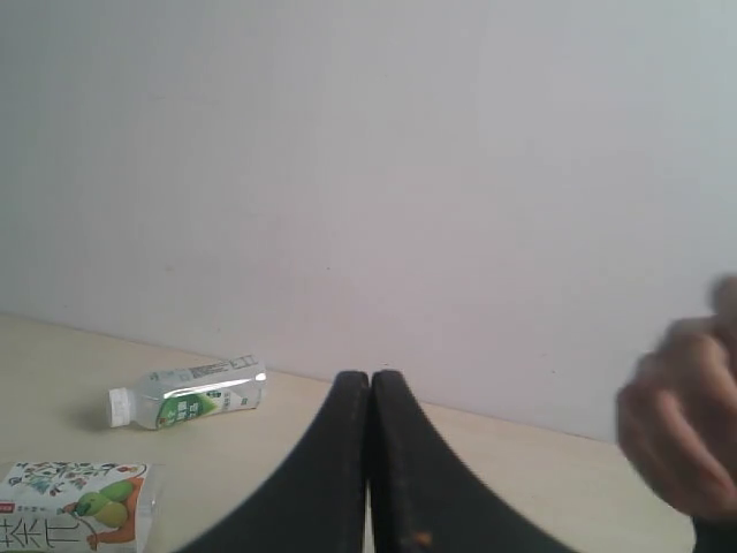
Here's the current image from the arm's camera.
(1) Could you check if the spot at (471, 32) is closer to the camera than 1000 millimetres? Write 1 for yes and 0 for no.
Solution: 1
(2) Distance of the spot at (579, 307) from the lens? Use a full sentence.
Solution: Measured from the camera, the spot at (579, 307) is 676 millimetres away.
(3) Find the depth of the spot at (592, 263). Use a full sentence.
Solution: From the viewpoint of this photo, the spot at (592, 263) is 659 millimetres away.
(4) Which would the camera see as farther away: the spot at (432, 462) or the spot at (108, 20)? Use a full sentence.
Solution: Given the spot at (432, 462) and the spot at (108, 20), the farther one from the lens is the spot at (108, 20).
(5) What is the distance between the camera and the spot at (571, 37)? Use a full sentence.
Solution: Relative to the camera, the spot at (571, 37) sits at a depth of 602 millimetres.
